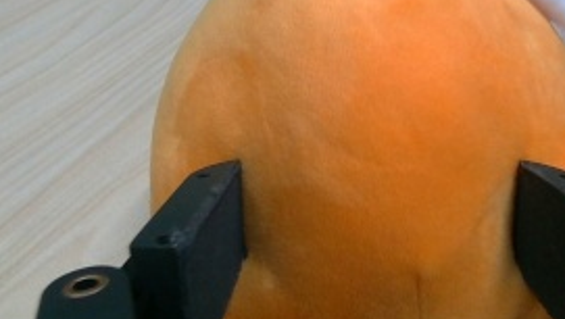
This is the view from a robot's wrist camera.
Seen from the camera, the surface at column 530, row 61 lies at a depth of 8.9 cm.
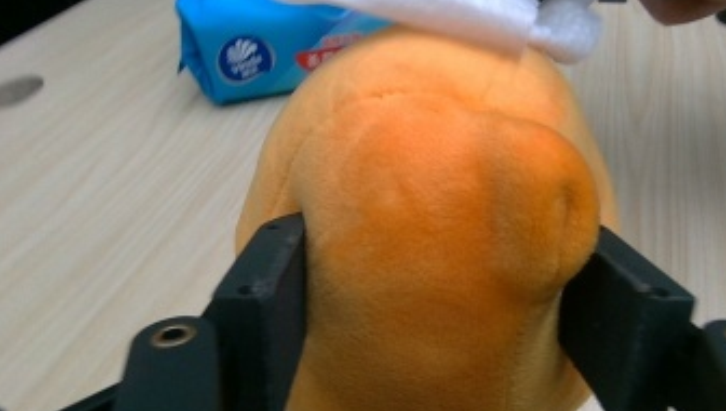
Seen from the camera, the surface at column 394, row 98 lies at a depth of 8.4 cm.
